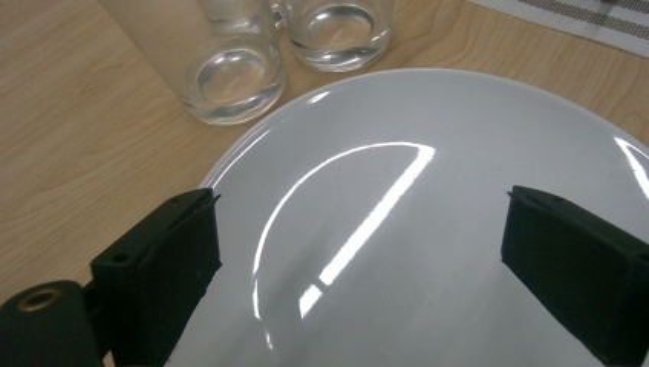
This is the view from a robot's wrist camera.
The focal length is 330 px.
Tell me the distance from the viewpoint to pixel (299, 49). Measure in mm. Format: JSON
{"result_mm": 198}
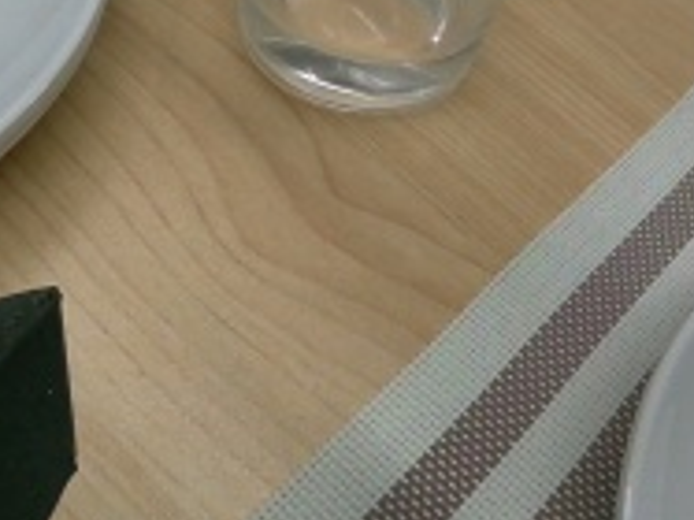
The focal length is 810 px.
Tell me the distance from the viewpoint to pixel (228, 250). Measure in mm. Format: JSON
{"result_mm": 173}
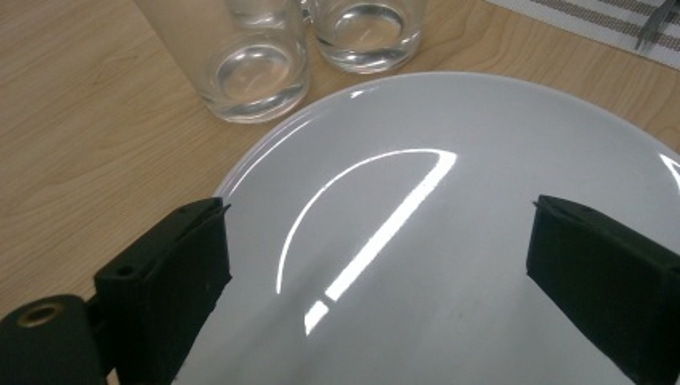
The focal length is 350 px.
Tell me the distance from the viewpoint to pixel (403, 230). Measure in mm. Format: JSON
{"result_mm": 145}
